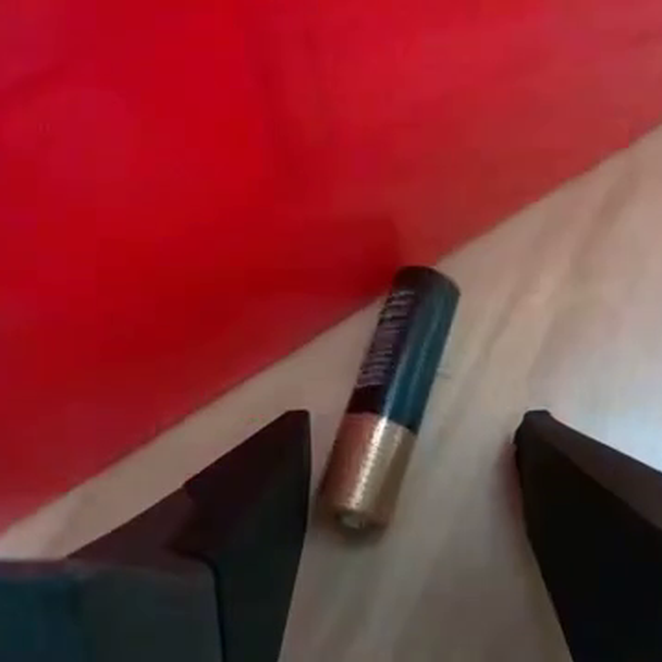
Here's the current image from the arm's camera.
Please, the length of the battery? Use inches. ~1.9 in
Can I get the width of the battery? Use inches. ~0.5 in
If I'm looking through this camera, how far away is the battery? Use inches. ~4.0 in
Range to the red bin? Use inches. ~2.6 in
